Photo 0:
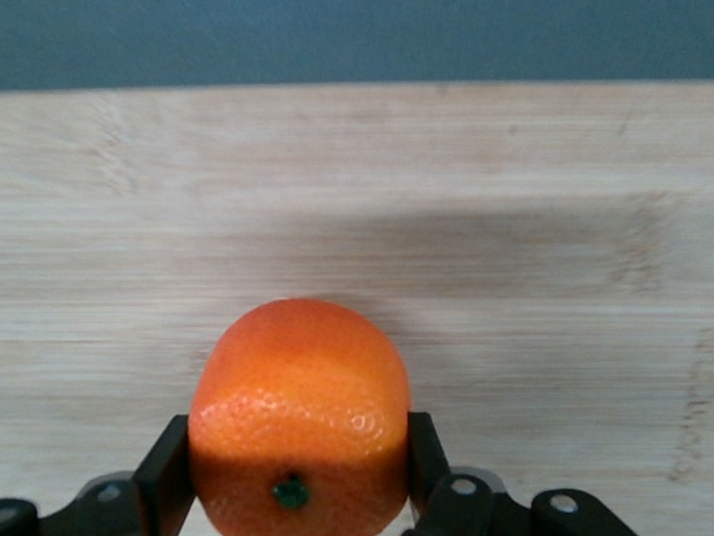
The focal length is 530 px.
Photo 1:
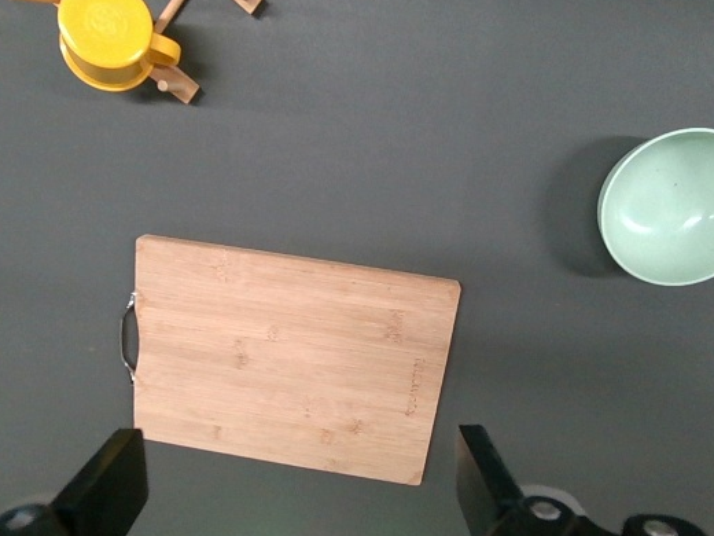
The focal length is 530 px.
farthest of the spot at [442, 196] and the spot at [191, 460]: the spot at [191, 460]
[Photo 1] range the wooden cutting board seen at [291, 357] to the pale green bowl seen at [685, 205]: 16.0 in
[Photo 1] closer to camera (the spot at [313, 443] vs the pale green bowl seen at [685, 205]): the pale green bowl seen at [685, 205]
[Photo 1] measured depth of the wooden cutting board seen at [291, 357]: 22.0 in
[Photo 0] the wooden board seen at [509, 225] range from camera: 7.3 in
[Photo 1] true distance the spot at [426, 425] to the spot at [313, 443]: 4.9 in
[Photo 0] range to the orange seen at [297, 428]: 5.0 in
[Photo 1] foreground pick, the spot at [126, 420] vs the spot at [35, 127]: the spot at [35, 127]
